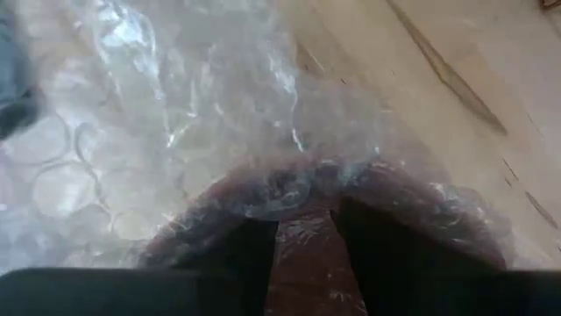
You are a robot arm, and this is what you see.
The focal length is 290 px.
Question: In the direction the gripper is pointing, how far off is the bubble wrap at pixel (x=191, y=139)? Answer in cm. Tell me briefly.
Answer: Estimated 5.8 cm.

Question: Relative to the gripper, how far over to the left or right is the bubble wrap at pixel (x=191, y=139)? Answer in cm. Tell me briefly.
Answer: I'd say 6.1 cm left.

